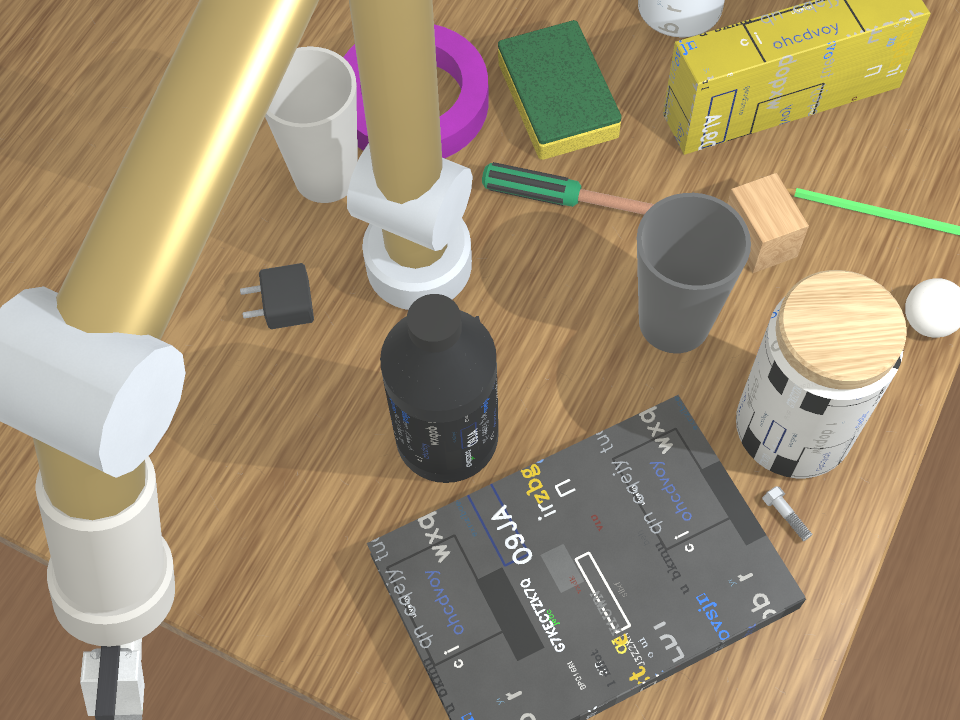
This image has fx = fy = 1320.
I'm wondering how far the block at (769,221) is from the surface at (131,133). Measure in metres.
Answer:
Approx. 0.474 m
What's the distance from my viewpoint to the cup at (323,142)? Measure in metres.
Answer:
Approx. 0.880 m
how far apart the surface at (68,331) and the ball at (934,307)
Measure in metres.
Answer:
Approx. 0.583 m
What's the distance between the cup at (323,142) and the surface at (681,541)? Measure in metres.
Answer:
Approx. 0.351 m
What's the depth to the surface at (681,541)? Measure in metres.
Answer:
Approx. 0.814 m
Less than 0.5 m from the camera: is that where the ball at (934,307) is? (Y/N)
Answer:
N
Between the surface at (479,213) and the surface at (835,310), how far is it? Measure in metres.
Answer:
Approx. 0.299 m
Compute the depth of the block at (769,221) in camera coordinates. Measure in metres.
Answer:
Approx. 0.893 m
